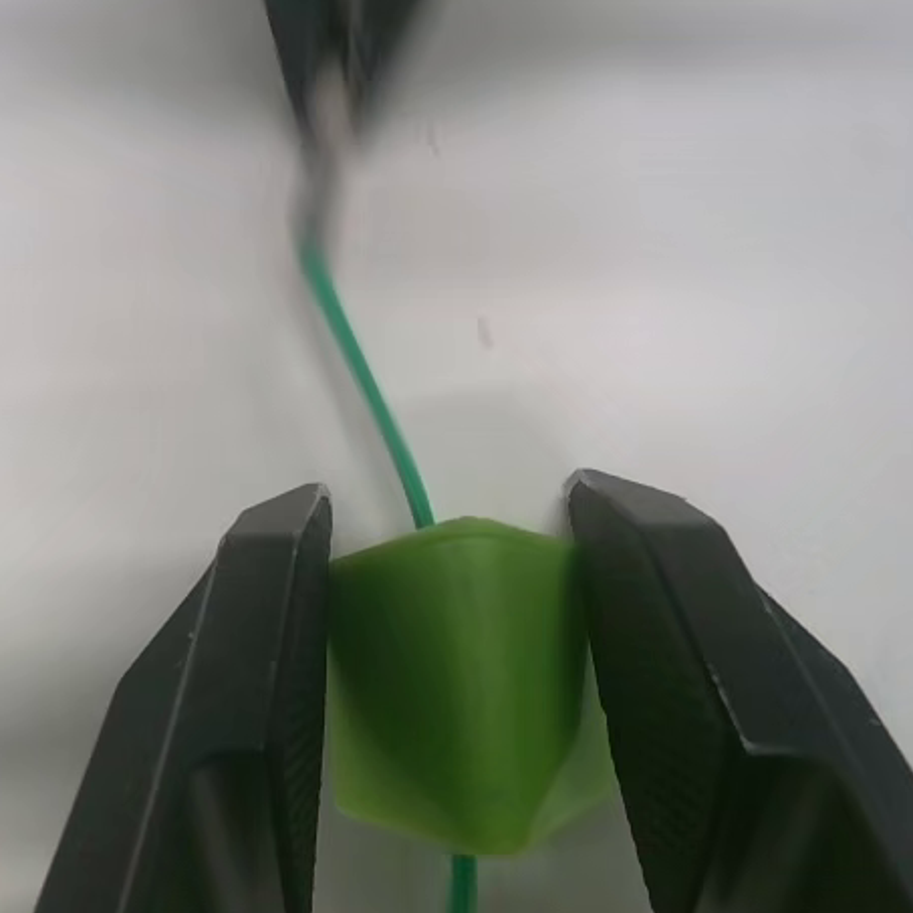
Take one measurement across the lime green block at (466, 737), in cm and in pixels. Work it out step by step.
Actual size ≈ 3.1 cm
Edge pixels: (431, 529), (486, 852)
Apparent size = √((486 − 431)² + (852 − 529)²) = 328 px
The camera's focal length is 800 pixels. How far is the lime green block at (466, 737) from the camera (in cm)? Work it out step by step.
Distance from the camera = focal length × actual size / apparent size = 800 × 3.1 / 328 = 7.6 cm
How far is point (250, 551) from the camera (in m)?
0.077
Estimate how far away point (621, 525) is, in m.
0.081
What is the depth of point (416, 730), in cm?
8.0
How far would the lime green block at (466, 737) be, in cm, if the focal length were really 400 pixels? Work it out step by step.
Distance from the camera = focal length × actual size / apparent size = 400 × 3.1 / 328 = 3.8 cm
